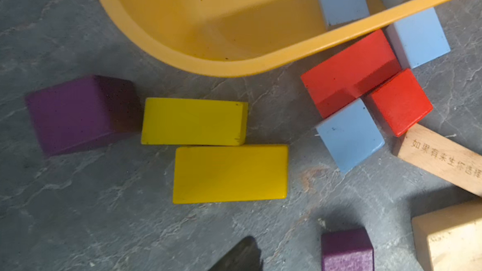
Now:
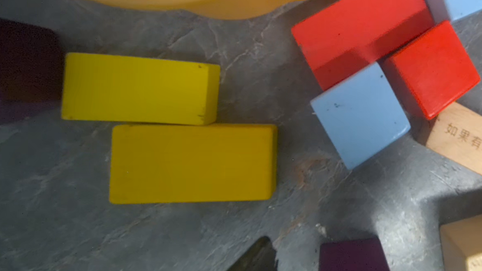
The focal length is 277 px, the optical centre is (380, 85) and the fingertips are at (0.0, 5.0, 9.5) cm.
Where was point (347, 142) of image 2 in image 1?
[341, 155]
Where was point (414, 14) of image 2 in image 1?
[387, 63]
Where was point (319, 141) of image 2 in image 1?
[320, 155]
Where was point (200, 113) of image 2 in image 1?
[237, 137]
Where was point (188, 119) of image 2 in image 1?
[228, 142]
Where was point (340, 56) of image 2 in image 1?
[335, 93]
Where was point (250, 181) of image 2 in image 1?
[270, 186]
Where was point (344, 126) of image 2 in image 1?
[338, 144]
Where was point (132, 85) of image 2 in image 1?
[190, 120]
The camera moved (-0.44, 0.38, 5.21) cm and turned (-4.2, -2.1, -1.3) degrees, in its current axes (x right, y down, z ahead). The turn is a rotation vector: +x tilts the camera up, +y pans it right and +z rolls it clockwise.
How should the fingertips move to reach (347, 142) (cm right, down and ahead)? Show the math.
In image 1: (341, 155)
Lens distortion: small, but non-square pixels can throw off triangulation
Depth by eye ≈ 10.7 cm
Right of the camera = (x − centre x) × depth ÷ focal length = (347 − 380) × 10.7 ÷ 277 = -1.3 cm
Down from the camera = (y − centre y) × depth ÷ focal length = (142 − 85) × 10.7 ÷ 277 = 2.2 cm
Offset = (right, down, depth) − fingertips = (-1.3, 2.2, 10.7) − (0.0, 5.0, 9.5) = (-1.3, -2.8, 1.2) cm
Is that point where the fingertips would close? no
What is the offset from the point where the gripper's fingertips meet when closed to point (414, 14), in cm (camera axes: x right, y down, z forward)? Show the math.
In image 1: (387, 63)
Lens distortion: small, but non-square pixels can throw off triangulation
Depth by eye ≈ 12.7 cm
Right of the camera ≈ 1.6 cm
Down from the camera ≈ -3.0 cm
Offset = (right, down, depth) − fingertips = (1.6, -3.0, 12.7) − (0.0, 5.0, 9.5) = (1.6, -8.0, 3.2) cm
Is that point where the fingertips would close? no
